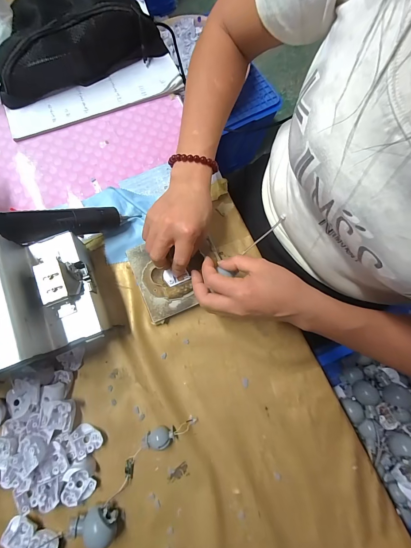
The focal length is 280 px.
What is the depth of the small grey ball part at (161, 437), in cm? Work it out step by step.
Edge pixels: (144, 437), (175, 437)
True size: about 3.7 cm
Apparent size = 175 - 144 = 31 px
Depth = focal length * true size / apparent size = 280 * 3.7 / 31 = 33.4 cm
